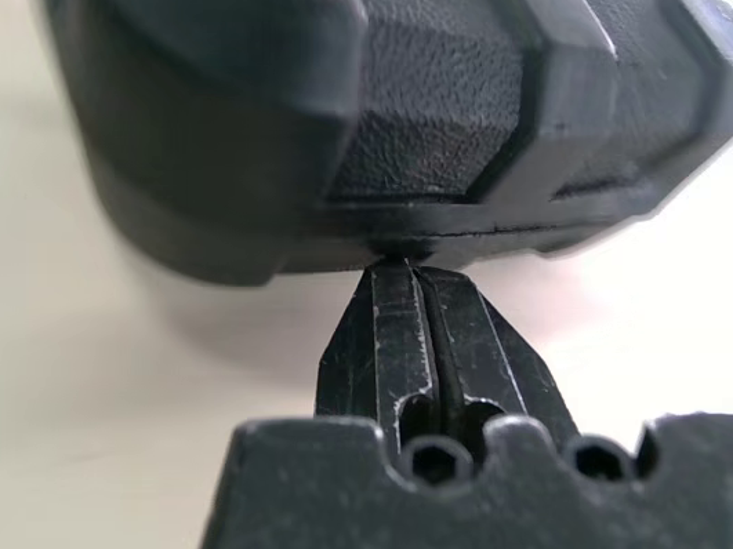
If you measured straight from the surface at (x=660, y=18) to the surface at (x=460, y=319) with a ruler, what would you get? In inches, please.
approx 2.6 in
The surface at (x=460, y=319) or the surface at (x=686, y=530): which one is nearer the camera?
It looks like the surface at (x=686, y=530) is nearer.
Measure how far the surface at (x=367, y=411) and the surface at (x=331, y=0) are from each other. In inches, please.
Roughly 1.8 in in a straight line.
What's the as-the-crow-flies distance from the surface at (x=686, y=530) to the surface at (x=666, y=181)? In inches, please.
approx 3.0 in
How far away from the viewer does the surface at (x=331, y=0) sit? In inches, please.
Looks like 2.3 in.
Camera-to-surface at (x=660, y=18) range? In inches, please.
Close to 3.6 in.
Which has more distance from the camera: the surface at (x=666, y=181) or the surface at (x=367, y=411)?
The surface at (x=666, y=181) is farther.
